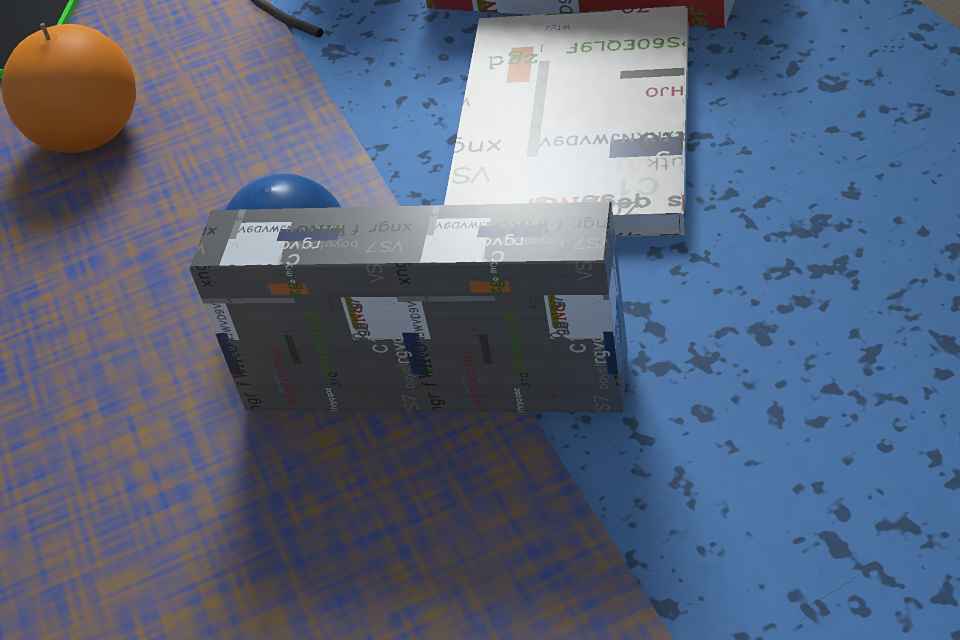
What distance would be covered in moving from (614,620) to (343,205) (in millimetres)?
309

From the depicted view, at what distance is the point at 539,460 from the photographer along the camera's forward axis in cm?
66.3

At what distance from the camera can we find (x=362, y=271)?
2.065ft

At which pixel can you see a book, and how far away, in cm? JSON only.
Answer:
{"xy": [579, 115], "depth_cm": 81.1}

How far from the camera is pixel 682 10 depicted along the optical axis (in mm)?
866

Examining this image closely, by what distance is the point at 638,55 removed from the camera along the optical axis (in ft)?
2.76

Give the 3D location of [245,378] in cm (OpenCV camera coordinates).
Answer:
(-11.1, 2.8, 69.2)

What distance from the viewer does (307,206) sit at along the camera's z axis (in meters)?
0.72

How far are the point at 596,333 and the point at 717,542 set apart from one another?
0.10m

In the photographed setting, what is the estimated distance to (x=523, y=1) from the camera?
90.6 cm

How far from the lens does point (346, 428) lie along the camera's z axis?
693mm

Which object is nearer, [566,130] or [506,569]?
[506,569]

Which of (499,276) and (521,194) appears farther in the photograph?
(521,194)

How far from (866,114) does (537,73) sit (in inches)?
7.30

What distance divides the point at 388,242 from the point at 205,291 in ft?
0.28

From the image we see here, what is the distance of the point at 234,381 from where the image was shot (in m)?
0.69

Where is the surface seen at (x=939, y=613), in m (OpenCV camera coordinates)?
(0.182, 0.116, 0.581)

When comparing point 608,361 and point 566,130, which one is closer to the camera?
point 608,361
